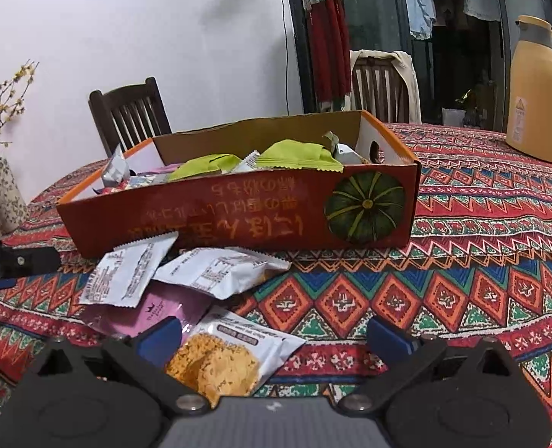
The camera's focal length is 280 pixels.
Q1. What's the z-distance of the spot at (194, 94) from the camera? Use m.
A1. 1.521 m

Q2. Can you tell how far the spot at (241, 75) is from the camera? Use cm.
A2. 170.2 cm

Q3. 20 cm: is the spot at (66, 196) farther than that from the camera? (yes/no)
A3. Yes

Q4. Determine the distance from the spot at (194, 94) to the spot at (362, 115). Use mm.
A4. 1453 mm

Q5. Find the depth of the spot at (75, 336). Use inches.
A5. 6.6 in

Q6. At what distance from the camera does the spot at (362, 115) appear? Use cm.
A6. 35.3 cm

